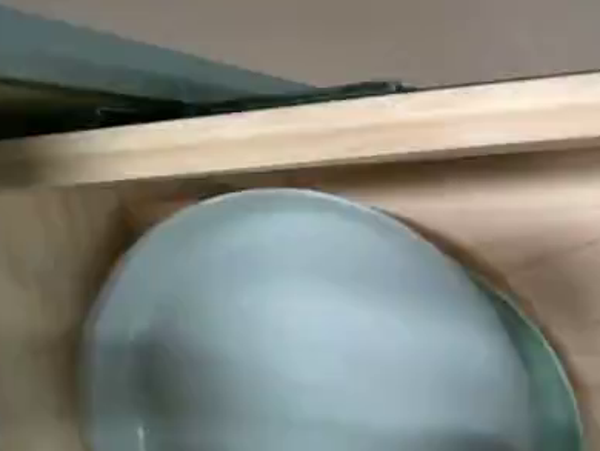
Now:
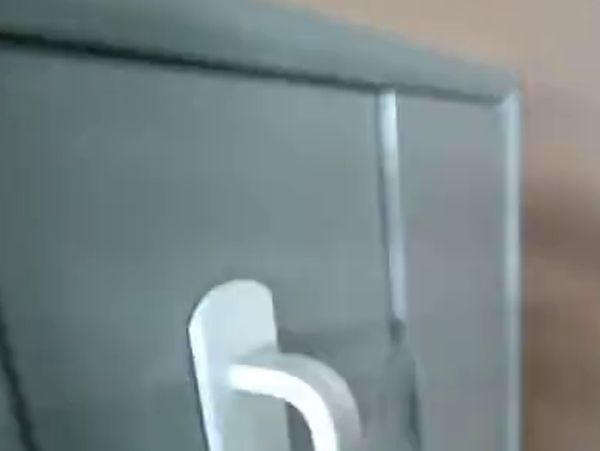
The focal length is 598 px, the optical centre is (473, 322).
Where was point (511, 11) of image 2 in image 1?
[374, 51]
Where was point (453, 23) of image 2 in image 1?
[325, 64]
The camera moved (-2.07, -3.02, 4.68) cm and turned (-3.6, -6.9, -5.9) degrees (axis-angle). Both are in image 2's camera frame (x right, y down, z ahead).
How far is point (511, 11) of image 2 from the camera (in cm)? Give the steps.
Same point in image 1: (374, 51)
Lens distortion: small
Without the rotation = (374, 51) rotated by (3.6, 6.9, 5.9) degrees = (476, 2)
Parallax in x = 476 - 511 = -35 px
Pixels from centre = 476 - 473 = 3 px
Depth = (focal length × move right - pixels from centre × move ahead) / parallax = (598 × (-2.07) - 3 × 4.68) / (-35) = (-1237.86 - 14.04) / (-35) = -1251.9 / (-35) = 35.8 cm
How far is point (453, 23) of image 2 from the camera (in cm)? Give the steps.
Same point in image 1: (325, 64)
Lens distortion: small
Without the rotation = (325, 64) rotated by (3.6, 6.9, 5.9) degrees = (425, 13)
Parallax in x = 425 - 453 = -28 px
Pixels from centre = 425 - 473 = -48 px
Depth = (focal length × move right - pixels from centre × move ahead) / parallax = (598 × (-2.07) - (-48) × 4.68) / (-28) = (-1237.86 - (-224.64)) / (-28) = -1013.22 / (-28) = 36.2 cm
